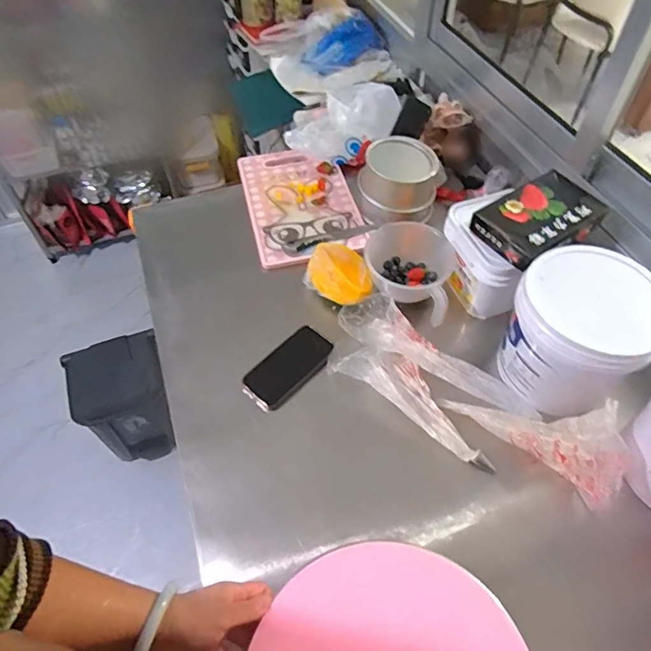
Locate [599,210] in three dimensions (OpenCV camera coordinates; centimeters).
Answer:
(43.8, -18.4, 80.8)

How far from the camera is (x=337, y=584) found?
1.780 feet

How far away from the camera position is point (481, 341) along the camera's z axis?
91.8cm

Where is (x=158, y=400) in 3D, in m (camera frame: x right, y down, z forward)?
(-0.424, 0.191, 1.286)

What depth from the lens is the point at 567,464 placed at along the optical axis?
2.358 ft

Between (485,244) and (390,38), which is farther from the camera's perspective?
(390,38)

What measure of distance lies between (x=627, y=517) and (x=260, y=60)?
1.604 m

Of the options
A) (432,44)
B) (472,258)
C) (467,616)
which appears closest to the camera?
(467,616)

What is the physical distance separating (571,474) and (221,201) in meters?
0.875

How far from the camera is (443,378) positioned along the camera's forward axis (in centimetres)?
81.3

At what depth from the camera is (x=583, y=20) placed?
7.439 ft

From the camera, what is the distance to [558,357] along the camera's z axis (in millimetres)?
696

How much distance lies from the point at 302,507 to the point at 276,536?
54mm

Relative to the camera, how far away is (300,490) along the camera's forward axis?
30.37 inches

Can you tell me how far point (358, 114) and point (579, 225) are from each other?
58.5 centimetres

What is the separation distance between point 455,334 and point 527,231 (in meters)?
0.243

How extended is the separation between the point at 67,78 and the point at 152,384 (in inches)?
41.69

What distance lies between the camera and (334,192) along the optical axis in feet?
3.583

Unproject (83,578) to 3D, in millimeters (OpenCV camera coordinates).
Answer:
(-228, 239, 476)

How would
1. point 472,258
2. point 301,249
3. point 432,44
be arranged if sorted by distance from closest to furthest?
point 472,258 < point 301,249 < point 432,44

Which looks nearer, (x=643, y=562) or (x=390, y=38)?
(x=643, y=562)

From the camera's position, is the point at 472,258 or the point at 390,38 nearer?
the point at 472,258

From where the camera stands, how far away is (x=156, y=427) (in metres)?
1.404
